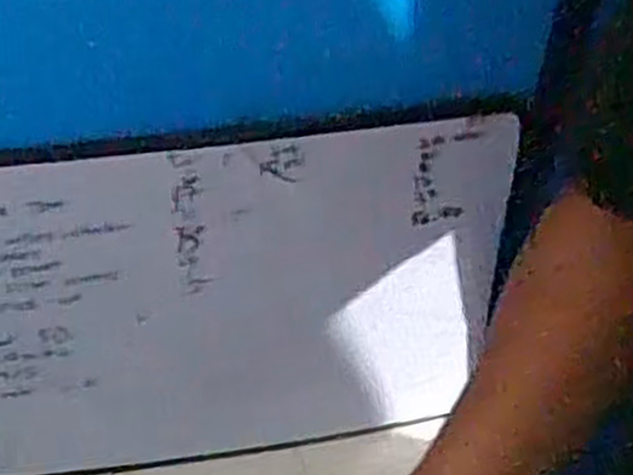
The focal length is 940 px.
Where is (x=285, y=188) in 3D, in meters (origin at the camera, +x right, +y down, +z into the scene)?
(-0.020, -0.031, 0.594)

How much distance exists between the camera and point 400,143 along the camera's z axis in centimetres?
59.6

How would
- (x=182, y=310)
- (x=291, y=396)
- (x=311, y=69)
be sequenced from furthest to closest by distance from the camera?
(x=291, y=396) > (x=182, y=310) > (x=311, y=69)

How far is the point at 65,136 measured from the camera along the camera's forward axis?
54.1 centimetres

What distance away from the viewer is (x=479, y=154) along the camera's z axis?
618 mm

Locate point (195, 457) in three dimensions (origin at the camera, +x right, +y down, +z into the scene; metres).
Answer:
(-0.096, 0.174, 0.742)

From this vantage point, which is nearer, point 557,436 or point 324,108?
point 557,436

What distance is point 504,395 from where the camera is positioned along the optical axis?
1.670 ft

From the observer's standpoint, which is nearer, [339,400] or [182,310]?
[182,310]

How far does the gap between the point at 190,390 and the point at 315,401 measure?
0.328 feet

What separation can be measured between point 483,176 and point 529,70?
7.9 centimetres

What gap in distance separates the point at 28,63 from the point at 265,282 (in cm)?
21.8

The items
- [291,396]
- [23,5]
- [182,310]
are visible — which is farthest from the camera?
[291,396]

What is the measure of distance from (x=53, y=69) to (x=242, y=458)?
0.363 m

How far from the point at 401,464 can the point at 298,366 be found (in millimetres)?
124

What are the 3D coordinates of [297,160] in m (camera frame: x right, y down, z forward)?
(-0.012, -0.047, 0.583)

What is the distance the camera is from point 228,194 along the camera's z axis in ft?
1.925

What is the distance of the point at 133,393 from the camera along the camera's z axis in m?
0.681

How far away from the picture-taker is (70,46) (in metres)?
0.505

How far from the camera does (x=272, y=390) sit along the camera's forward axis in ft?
2.336

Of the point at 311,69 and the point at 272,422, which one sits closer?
the point at 311,69

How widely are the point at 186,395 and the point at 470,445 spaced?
0.869 feet

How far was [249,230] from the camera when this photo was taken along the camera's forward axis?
1.997 ft
